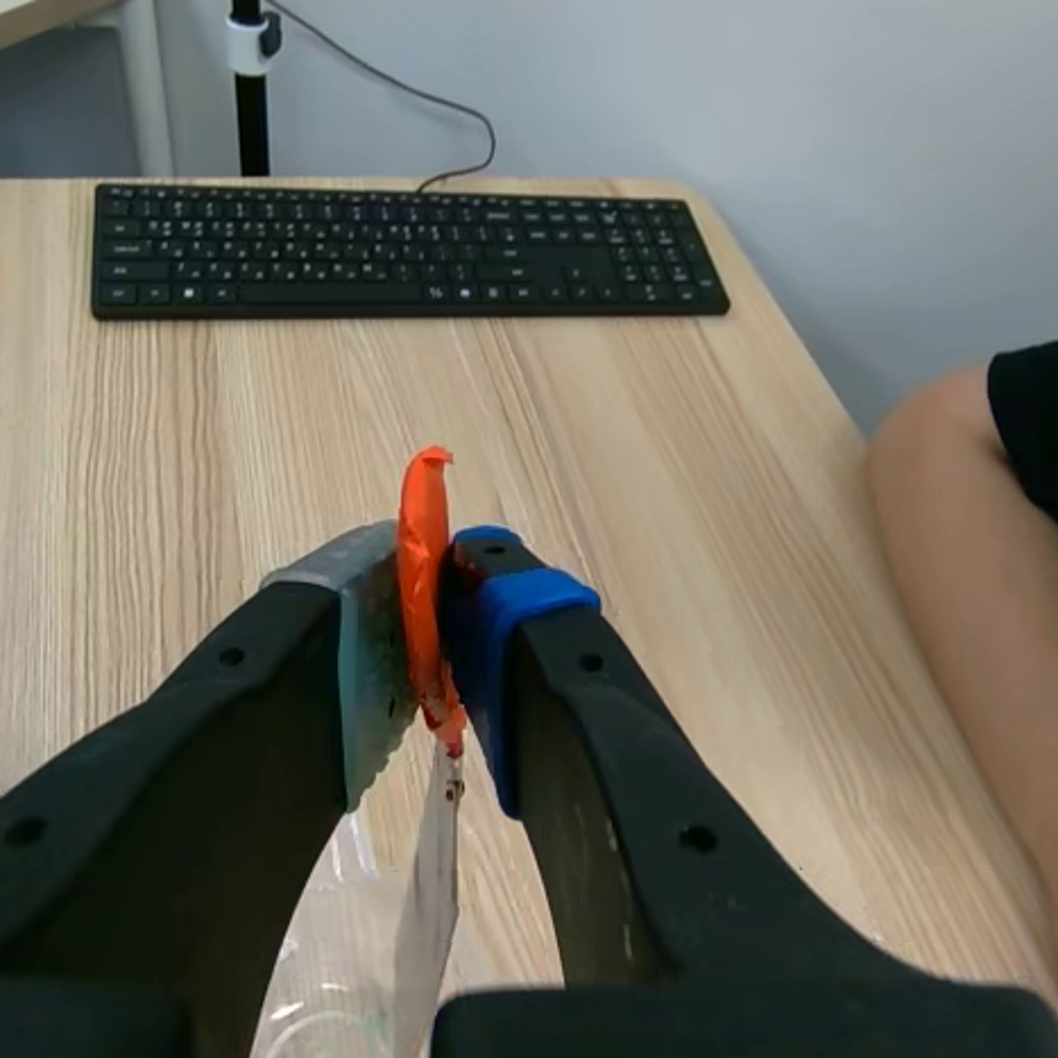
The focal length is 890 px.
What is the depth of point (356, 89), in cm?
79.9
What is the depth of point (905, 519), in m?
0.49
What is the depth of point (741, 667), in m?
0.46
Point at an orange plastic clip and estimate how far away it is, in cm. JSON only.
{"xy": [422, 549], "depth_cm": 11.6}
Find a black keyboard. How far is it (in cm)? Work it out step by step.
Location: (195, 250)
Edges: (96, 252), (707, 252)
Size in the image = 707 - 96 = 611 px
True size ~ 40.9 cm
Distance from the camera = focal length * true size / size in the image = 890 * 40.9 / 611 = 59.6 cm
